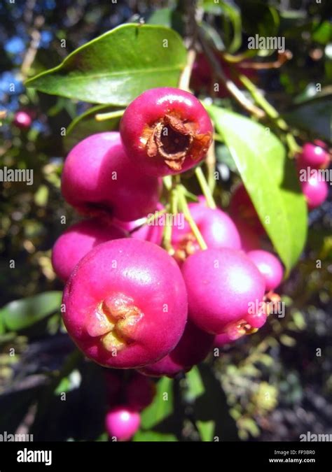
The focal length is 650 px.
<question>Am I right that the cluster of pink berries at (134, 259) is wider than 1 inch?
[A] No
[B] Yes</question>
<answer>B</answer>
<question>Compared to 0.3 inches, is the glossy pink fruit at (126, 304) wider?
[A] Yes
[B] No</question>
<answer>A</answer>
<question>How wide does the hand have to open to take the brown calyx remnant at (175, 140) in inches?</question>
<answer>0.4 inches</answer>
<question>Measure the glossy pink fruit at (126, 304) to the green leaf at (267, 181), straight line.
[A] 1.1 inches
[B] 1.9 inches</question>
<answer>B</answer>
<question>Which one's nearer, the green leaf at (267, 181) or the thin branch at (229, 81)?
[A] the green leaf
[B] the thin branch</question>
<answer>A</answer>
